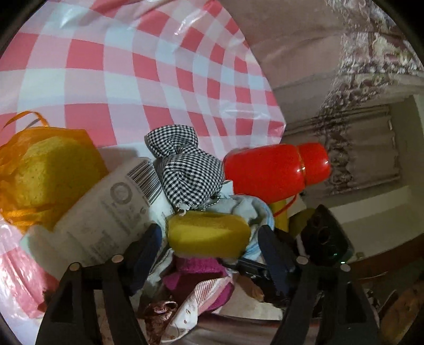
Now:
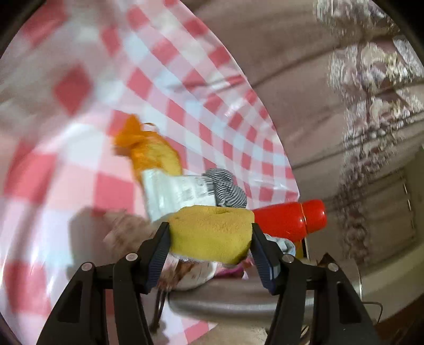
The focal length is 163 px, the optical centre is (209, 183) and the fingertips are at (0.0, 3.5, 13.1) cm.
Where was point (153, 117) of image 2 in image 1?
[39, 86]
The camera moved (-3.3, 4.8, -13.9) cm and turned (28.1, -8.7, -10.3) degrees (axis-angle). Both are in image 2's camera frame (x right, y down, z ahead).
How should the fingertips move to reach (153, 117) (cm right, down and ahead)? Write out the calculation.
In image 1: (39, 86)
Lens distortion: too large to triangulate
Depth by eye ≈ 27.3 cm
Right of the camera ≈ -10.3 cm
Down from the camera ≈ -12.1 cm
From the fingertips = (right, down, depth) - fingertips = (-10.3, -12.1, 27.3) - (0.0, 3.5, 13.1) = (-10.3, -15.6, 14.2) cm
Between the fingers? no
